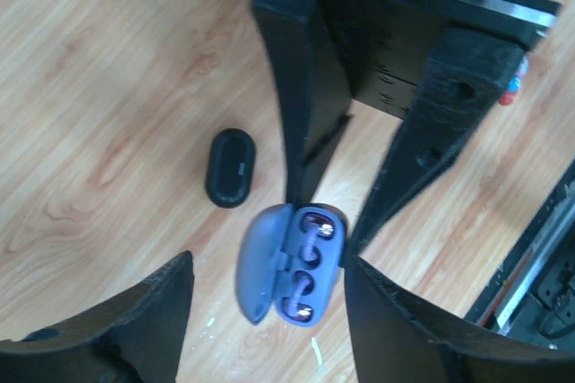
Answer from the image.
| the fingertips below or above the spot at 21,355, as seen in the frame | above |
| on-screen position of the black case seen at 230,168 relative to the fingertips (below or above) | above |
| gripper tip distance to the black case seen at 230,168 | 17.7 cm |
